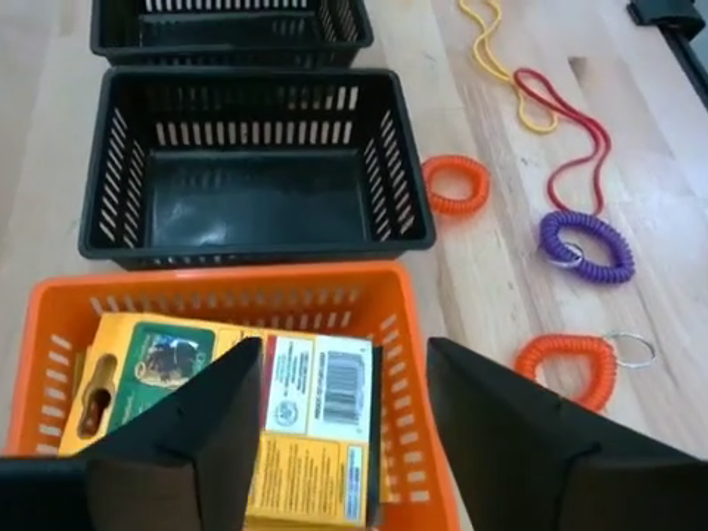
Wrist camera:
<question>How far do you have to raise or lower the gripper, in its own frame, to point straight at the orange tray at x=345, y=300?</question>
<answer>Down by 0.029 meters.</answer>
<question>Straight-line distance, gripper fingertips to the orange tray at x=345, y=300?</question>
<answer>0.104 meters.</answer>
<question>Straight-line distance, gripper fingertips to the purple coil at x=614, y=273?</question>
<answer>0.230 meters.</answer>
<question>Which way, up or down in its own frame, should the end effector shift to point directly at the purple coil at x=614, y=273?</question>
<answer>Down.</answer>
